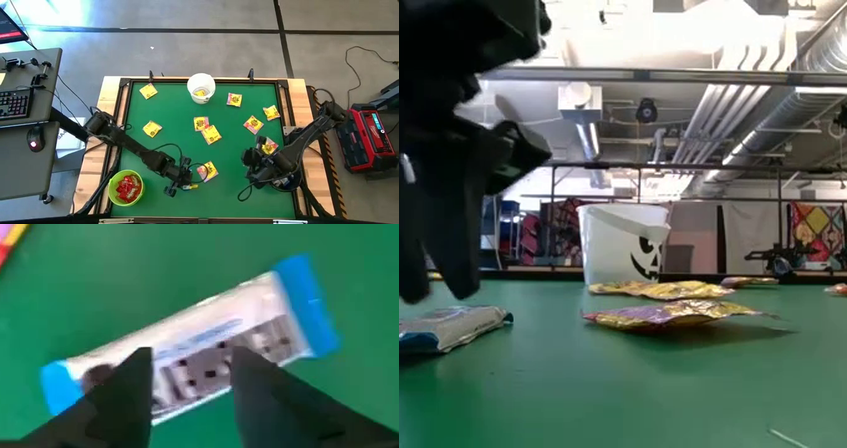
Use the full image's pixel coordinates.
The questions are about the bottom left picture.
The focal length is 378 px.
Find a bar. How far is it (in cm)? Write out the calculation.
Position in the image: (187, 354)
Edges: (171, 316), (206, 402)
Span in pixels = sqrt((206 - 171)^2 + (402 - 316)^2) = 93 px
Physical span ≈ 3.0 cm
Distance from the camera = focal length * physical span / span in pixels = 378 * 3.0 / 93 = 12.2 cm
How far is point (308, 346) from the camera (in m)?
0.124
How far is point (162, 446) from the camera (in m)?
0.126
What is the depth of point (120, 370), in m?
0.087
